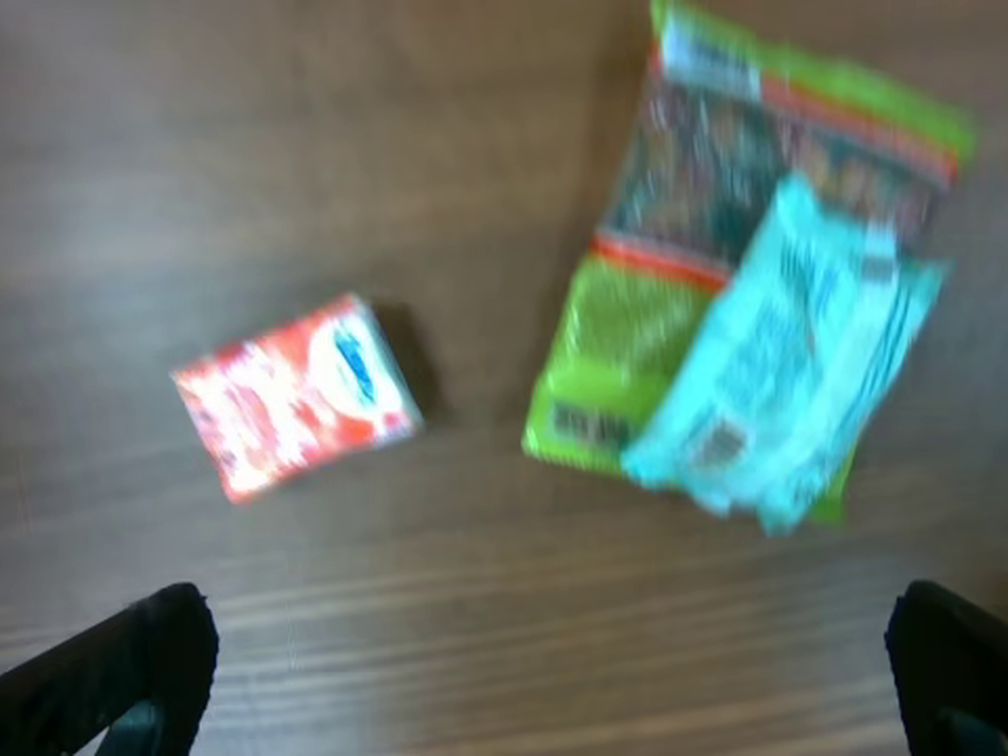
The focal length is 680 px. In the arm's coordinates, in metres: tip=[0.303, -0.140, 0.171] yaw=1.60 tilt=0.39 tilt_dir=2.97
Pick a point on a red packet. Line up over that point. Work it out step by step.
Red packet: pixel (295, 397)
Spot straight below the gripper: (516, 428)
Gap right in the image: about -0.079 m
Gap up in the image: about 0.016 m
Image right, in the arm's axes = (cos(yaw), sin(yaw)) = (cos(1.60), sin(1.60)) = (-0.029, 1.000)
Image up, in the arm's axes = (-sin(yaw), cos(yaw)) = (-1.000, -0.029)
Move = gap right * image right + gap up * image up = -0.079 * (-0.029, 1.000) + 0.016 * (-1.000, -0.029) = (-0.014, -0.079) m
Goal = tip + move = (0.303, -0.140) + (-0.014, -0.079) = (0.289, -0.219) m
Length of the move = sqrt((-0.014)^2 + (-0.079)^2) = 0.080 m
Lined up before moving (within 0.02 m)? 0.080 >= 0.02, so no
